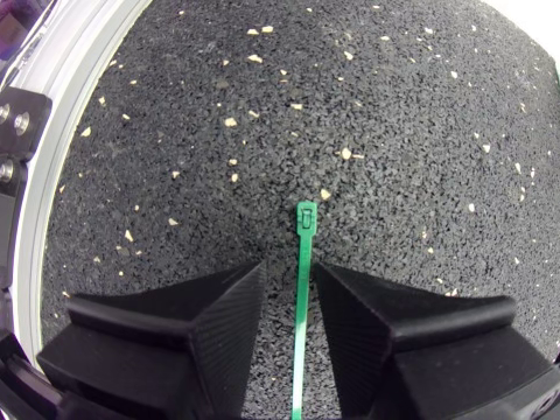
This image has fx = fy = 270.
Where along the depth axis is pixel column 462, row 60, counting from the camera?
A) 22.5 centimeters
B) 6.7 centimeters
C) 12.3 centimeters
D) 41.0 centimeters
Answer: C) 12.3 centimeters
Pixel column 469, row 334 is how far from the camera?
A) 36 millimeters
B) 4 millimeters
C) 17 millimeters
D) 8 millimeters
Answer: A) 36 millimeters
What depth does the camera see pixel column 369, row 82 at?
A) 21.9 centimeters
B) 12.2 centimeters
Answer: B) 12.2 centimeters
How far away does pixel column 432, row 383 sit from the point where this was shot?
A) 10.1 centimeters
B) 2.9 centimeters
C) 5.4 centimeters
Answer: B) 2.9 centimeters
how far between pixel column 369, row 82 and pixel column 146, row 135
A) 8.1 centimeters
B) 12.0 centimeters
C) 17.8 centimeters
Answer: B) 12.0 centimeters
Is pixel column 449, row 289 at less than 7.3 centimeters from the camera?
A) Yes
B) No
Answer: B) No
